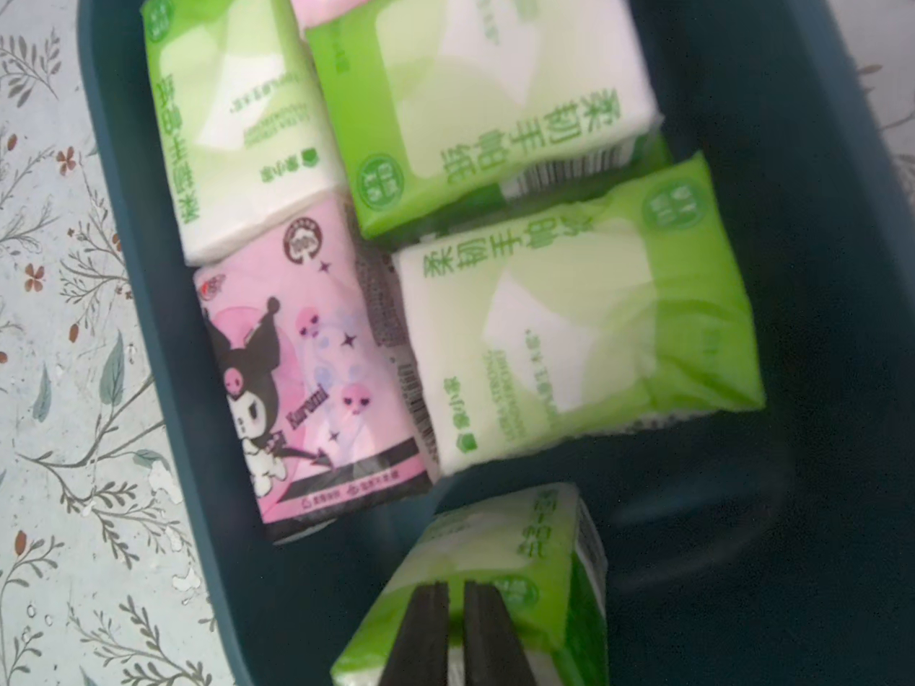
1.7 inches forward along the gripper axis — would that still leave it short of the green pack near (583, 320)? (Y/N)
N

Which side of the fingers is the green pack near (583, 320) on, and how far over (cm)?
Right by 2.6 centimeters

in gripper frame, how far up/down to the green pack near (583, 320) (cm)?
Up by 4.7 centimeters

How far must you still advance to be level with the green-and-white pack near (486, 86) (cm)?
5.8 centimeters

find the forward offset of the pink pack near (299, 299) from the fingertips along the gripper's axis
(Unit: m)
0.047 meters

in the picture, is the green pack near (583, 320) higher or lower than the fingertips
Higher

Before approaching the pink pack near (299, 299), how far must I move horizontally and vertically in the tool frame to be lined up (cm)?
Left by 3.9 centimeters; up by 4.3 centimeters

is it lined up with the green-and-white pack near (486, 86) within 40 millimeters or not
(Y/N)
N

